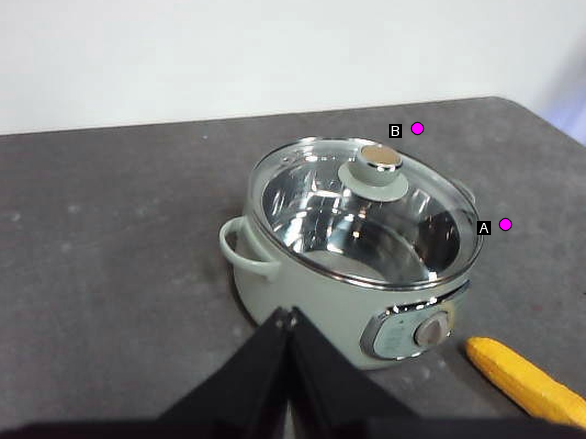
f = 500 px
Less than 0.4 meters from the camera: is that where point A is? no
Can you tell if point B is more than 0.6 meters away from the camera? yes
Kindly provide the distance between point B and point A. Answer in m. About 0.283 meters, straight-line.
